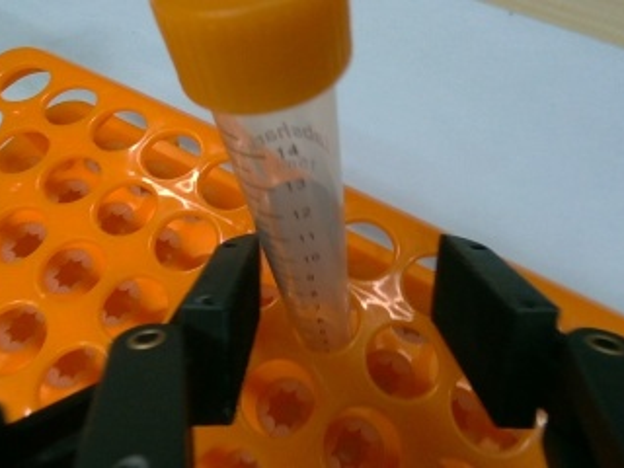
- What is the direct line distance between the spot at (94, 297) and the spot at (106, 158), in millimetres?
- 46 mm
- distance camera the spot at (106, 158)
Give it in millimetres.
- 133 mm
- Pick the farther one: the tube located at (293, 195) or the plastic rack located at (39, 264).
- the plastic rack
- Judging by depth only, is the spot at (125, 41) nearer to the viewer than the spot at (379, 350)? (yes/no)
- no
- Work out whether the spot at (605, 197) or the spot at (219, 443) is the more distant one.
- the spot at (605, 197)
